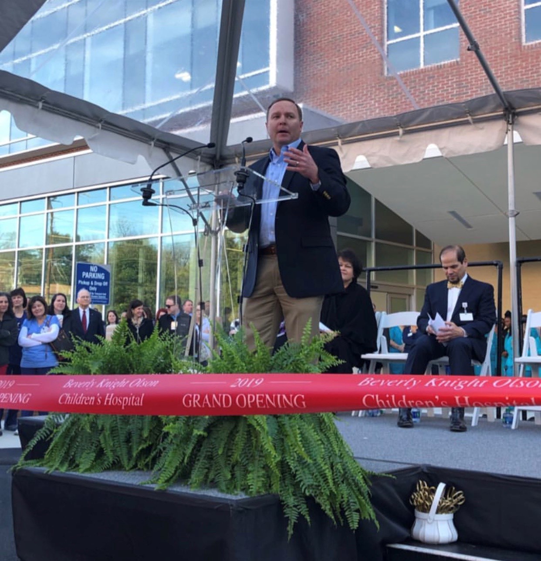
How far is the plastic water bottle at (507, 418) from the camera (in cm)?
459.8
